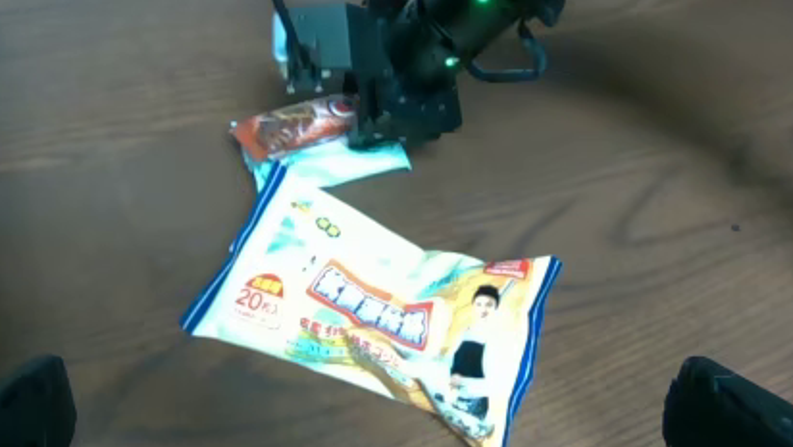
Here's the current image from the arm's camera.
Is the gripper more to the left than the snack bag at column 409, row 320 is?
yes
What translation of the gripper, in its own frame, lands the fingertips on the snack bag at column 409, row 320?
right: 28 mm, down: 188 mm, forward: 244 mm
